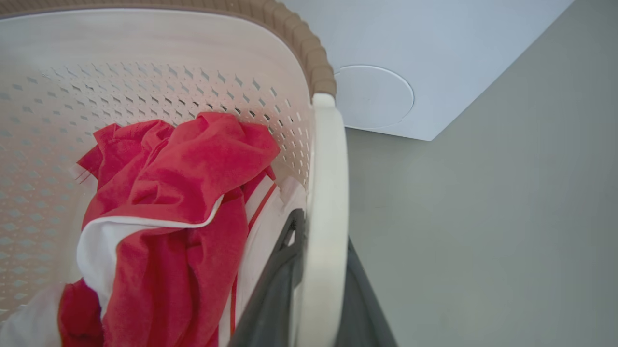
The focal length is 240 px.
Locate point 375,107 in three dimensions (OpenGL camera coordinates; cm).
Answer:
(6.6, 6.5, -23.2)

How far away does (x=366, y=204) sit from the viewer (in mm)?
274

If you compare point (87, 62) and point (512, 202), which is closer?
point (87, 62)

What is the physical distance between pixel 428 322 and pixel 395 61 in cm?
25.3

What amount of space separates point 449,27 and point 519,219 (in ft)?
0.784

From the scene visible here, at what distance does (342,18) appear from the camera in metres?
0.150

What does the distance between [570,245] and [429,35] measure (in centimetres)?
28.9

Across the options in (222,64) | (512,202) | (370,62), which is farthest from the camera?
(512,202)

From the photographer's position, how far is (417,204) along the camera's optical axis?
0.889 ft

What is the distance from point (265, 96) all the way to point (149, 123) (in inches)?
4.31

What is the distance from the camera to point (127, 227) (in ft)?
0.379

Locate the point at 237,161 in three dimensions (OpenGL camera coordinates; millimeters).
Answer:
(-41, 6, -137)

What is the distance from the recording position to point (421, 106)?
218 millimetres

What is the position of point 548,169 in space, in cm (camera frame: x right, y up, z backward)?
(28.8, 0.4, -27.0)

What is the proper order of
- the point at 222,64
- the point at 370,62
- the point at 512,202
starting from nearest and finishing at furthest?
the point at 222,64, the point at 370,62, the point at 512,202

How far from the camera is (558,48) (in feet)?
1.032

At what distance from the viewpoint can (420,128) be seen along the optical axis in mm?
253

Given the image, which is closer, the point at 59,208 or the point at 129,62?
the point at 129,62

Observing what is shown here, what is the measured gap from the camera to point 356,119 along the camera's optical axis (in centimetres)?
26.0

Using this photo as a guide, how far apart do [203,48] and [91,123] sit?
142 mm

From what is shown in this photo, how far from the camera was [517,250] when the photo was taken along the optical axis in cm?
24.9

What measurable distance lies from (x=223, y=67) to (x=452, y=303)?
0.301 m

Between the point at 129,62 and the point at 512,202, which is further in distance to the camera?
the point at 512,202
